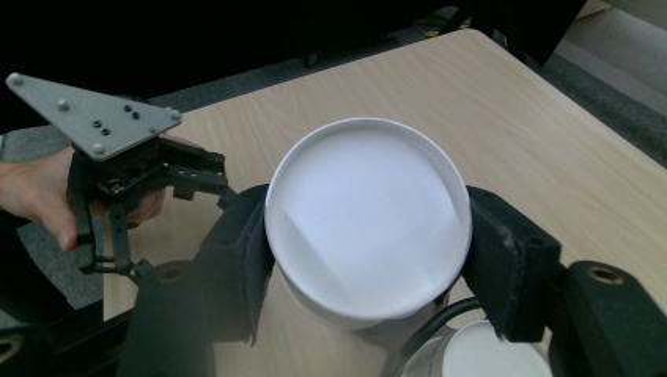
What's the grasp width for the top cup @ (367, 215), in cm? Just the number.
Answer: 4.9
